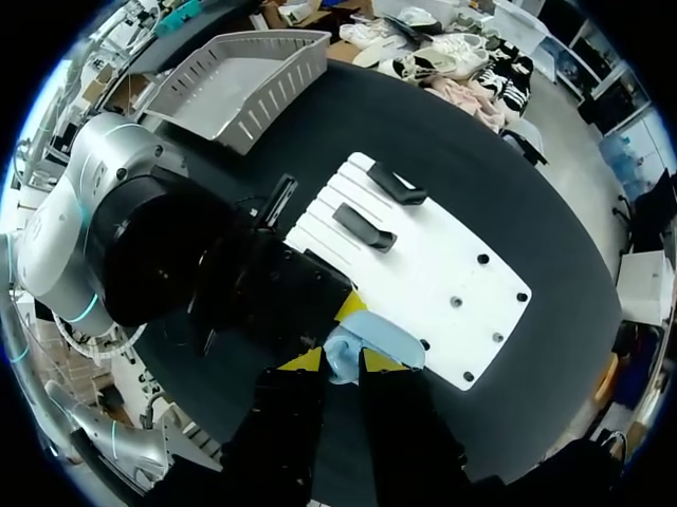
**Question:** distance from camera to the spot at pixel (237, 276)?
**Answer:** 122 millimetres

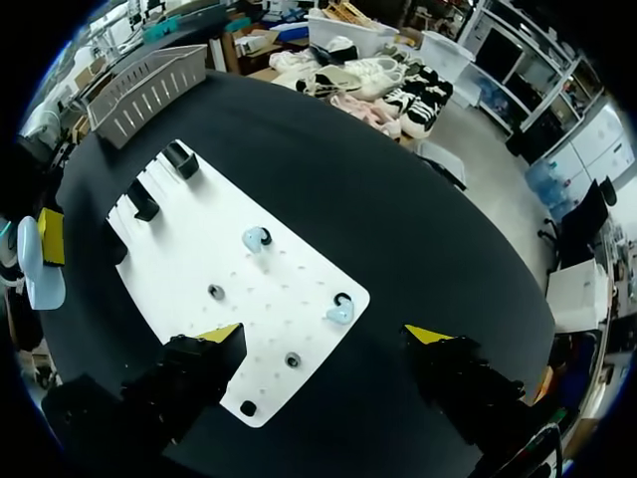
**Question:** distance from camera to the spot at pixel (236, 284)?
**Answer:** 159 millimetres

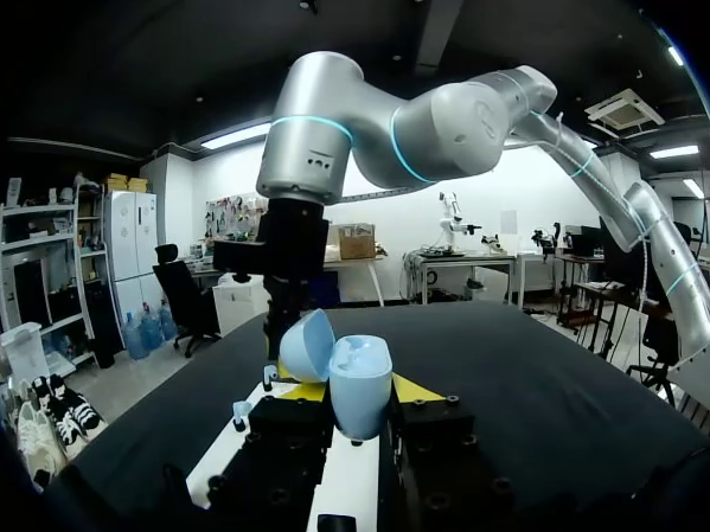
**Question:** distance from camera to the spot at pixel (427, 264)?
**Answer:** 2142 millimetres

